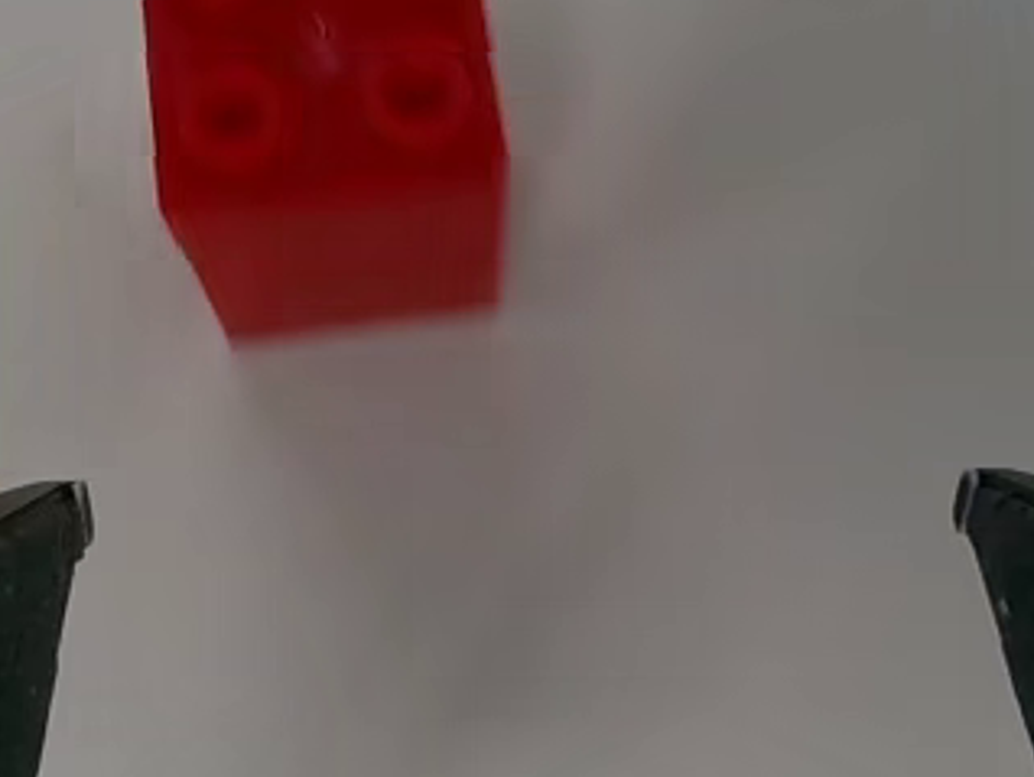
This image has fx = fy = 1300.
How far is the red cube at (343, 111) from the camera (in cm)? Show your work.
True size ~ 3.0 cm
Opposite edges: (152, 135), (498, 92)
Size in pixels = sqrt((498 - 152)**2 + (135 - 92)**2) = 349 px
Depth = focal length * true size / size in pixels = 1300 * 3.0 / 349 = 11.2 cm
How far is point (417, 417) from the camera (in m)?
0.146
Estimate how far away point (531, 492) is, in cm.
14.4
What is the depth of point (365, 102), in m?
0.111
